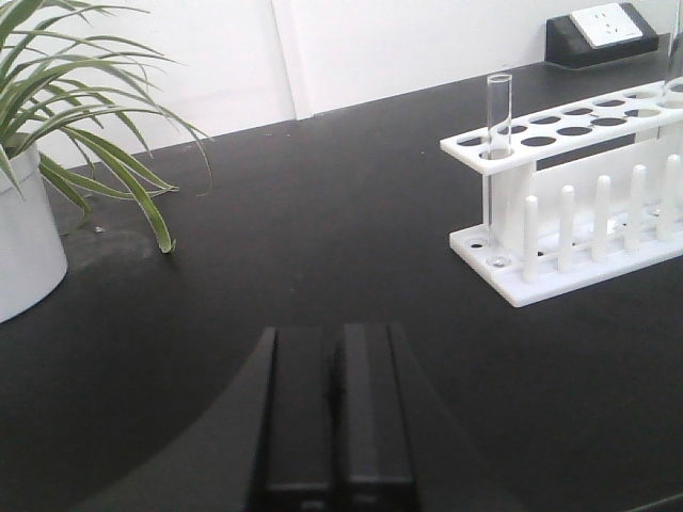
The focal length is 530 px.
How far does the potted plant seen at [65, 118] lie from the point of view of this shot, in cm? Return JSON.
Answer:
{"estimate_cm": 47.3}
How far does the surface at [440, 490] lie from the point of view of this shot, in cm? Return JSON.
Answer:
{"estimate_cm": 6.8}
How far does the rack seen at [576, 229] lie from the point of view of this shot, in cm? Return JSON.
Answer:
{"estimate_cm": 41.0}
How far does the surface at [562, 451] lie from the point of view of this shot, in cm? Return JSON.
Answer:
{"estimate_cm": 26.4}
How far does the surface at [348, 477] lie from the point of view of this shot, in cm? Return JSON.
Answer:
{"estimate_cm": 7.4}
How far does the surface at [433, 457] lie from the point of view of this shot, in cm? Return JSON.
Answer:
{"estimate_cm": 7.6}
